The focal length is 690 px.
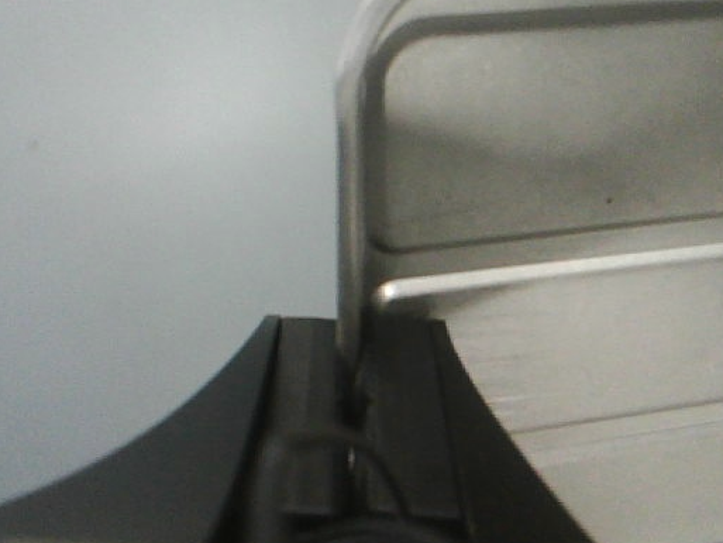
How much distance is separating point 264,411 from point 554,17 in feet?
0.29

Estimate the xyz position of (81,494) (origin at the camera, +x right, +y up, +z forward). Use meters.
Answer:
(-0.027, -0.021, 0.068)

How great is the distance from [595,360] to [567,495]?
39 mm

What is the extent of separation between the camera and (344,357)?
113 mm

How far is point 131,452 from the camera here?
0.08 m

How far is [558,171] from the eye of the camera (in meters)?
0.14

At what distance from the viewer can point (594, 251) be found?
152 mm

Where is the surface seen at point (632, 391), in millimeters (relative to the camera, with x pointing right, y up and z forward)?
(65, -29, 173)

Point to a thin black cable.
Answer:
(306,440)

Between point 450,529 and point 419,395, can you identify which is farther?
point 419,395

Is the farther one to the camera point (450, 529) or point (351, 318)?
point (351, 318)

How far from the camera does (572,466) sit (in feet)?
0.59

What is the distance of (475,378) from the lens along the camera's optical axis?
157 millimetres

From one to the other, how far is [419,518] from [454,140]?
0.257 feet

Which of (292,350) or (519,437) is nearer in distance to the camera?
(292,350)

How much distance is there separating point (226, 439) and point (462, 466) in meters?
0.03

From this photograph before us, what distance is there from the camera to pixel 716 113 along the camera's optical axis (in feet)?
0.48

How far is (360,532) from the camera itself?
78mm
